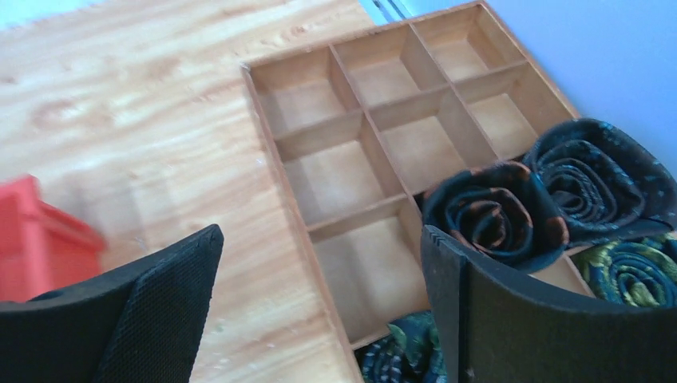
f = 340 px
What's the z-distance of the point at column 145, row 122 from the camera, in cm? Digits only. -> 34.6
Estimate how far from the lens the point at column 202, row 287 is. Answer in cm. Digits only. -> 12.5
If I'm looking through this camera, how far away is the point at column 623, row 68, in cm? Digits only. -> 25.7
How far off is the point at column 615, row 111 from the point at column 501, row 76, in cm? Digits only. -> 9.6
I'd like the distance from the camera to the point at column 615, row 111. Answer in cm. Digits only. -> 27.4
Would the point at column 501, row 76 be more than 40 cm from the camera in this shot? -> No.
